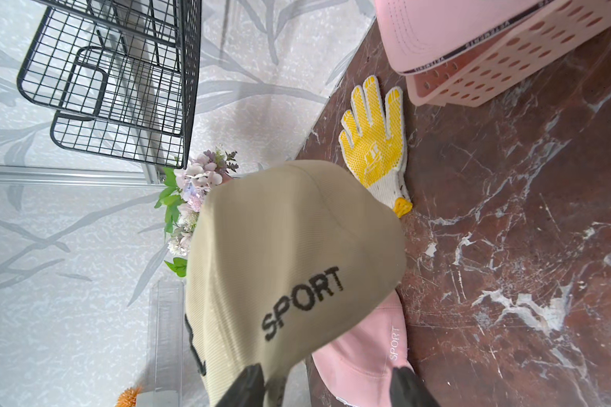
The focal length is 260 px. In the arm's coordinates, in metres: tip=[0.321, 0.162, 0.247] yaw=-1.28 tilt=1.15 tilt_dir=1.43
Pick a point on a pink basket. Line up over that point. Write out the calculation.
Pink basket: pixel (466, 81)
Where the gripper would land: (610, 290)
Error right in the image: about -0.080 m
Error up in the image: about 0.162 m
Image right, in the arm's axes = (cos(yaw), sin(yaw)) = (cos(-1.28), sin(-1.28)) = (0.287, -0.958)
Image up, in the arm's axes = (-sin(yaw), cos(yaw)) = (0.958, 0.287)
Move = error right * image right + error up * image up = -0.080 * (0.287, -0.958) + 0.162 * (0.958, 0.287) = (0.132, 0.123) m
Target = tip + move = (0.321, 0.162) + (0.132, 0.123) = (0.453, 0.285) m
Distance to move = sqrt(0.132^2 + 0.123^2) = 0.180 m
Lined up before moving (within 0.02 m)? 0.180 >= 0.02, so no
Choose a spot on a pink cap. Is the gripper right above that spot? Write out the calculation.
Pink cap: pixel (355, 363)
Where the gripper would land: (610, 290)
Error right in the image: about -0.210 m
Error up in the image: about -0.143 m
Image right, in the arm's axes = (cos(yaw), sin(yaw)) = (cos(-1.28), sin(-1.28)) = (0.287, -0.958)
Image up, in the arm's axes = (-sin(yaw), cos(yaw)) = (0.958, 0.287)
Move = error right * image right + error up * image up = -0.210 * (0.287, -0.958) + (-0.143) * (0.958, 0.287) = (-0.197, 0.160) m
Target = tip + move = (0.321, 0.162) + (-0.197, 0.160) = (0.124, 0.322) m
Distance to move = sqrt((-0.197)^2 + 0.160^2) = 0.254 m
Lined up (within 0.02 m)? 0.254 >= 0.02, so no
